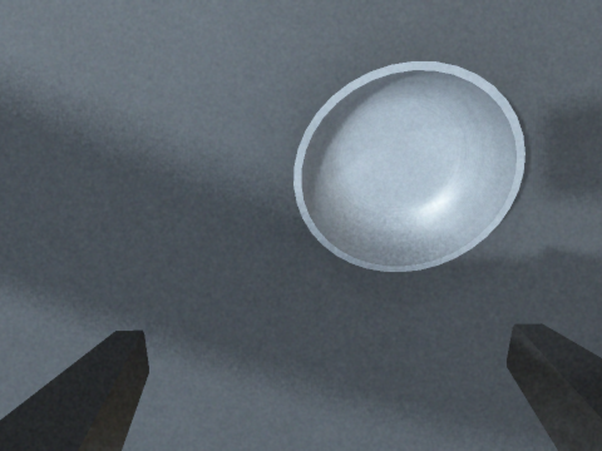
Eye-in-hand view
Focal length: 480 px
Checking: how far is the bowl at (409,167) from my camera right now, in centimetres?
20.9
I'd like the distance from the camera to point (280,87). Use centimetres.
19.5
Give me the difference in range between point (210,381) and point (69,128), the first being farther. Use centimetres.
7.5
